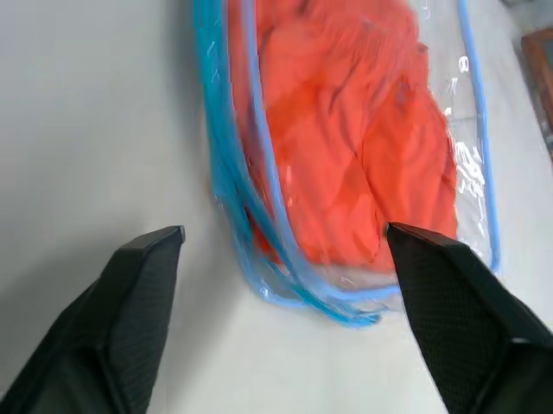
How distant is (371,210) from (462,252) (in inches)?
3.85

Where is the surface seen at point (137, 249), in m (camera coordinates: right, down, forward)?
(-0.029, 0.009, 0.074)

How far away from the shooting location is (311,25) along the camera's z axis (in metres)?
0.173

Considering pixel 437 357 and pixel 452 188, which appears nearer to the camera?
pixel 437 357

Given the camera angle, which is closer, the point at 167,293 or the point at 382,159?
the point at 167,293

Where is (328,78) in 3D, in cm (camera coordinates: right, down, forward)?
(2.9, -6.6, 17.3)

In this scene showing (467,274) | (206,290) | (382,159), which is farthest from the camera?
(382,159)

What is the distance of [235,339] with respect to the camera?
5.33 inches

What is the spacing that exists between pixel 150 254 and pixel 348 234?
4.02 inches

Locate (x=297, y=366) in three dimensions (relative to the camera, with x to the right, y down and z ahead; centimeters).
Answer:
(1.1, 7.0, 14.8)

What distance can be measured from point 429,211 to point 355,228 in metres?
0.065

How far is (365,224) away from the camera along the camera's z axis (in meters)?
0.163

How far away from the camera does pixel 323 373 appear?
153mm

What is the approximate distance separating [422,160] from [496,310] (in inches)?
6.27

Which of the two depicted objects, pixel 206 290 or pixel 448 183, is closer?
pixel 206 290

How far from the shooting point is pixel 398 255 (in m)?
0.095

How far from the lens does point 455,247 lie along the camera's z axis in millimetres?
73

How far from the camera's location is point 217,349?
13.0cm

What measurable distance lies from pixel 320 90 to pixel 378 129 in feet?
0.156

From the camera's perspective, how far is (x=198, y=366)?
124 millimetres

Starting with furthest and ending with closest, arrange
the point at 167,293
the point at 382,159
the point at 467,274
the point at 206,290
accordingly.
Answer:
1. the point at 382,159
2. the point at 206,290
3. the point at 167,293
4. the point at 467,274

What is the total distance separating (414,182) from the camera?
195 millimetres

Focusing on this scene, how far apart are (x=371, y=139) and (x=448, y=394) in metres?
0.143
